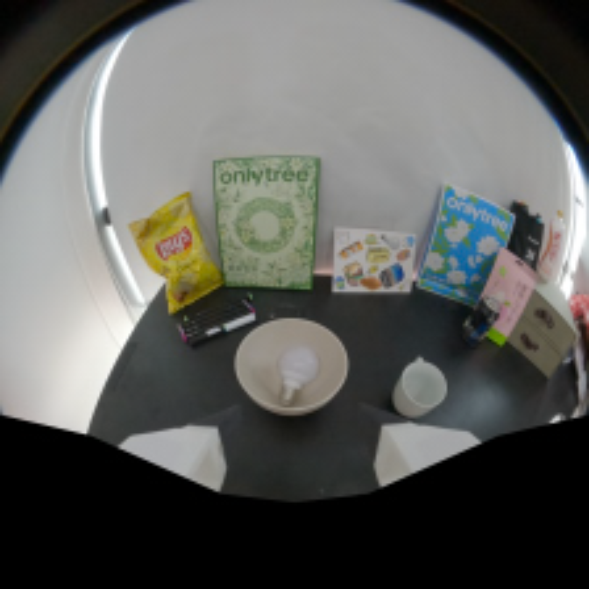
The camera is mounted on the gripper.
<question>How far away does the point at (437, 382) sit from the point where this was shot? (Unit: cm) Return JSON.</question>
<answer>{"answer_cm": 27}</answer>
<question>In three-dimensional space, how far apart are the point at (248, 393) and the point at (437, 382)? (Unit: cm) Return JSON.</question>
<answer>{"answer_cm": 27}</answer>
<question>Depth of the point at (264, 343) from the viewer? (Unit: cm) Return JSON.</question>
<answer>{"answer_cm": 35}</answer>
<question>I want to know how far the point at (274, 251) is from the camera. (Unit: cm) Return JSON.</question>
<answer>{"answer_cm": 47}</answer>
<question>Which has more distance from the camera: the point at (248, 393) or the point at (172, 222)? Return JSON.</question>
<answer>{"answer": "point at (172, 222)"}</answer>
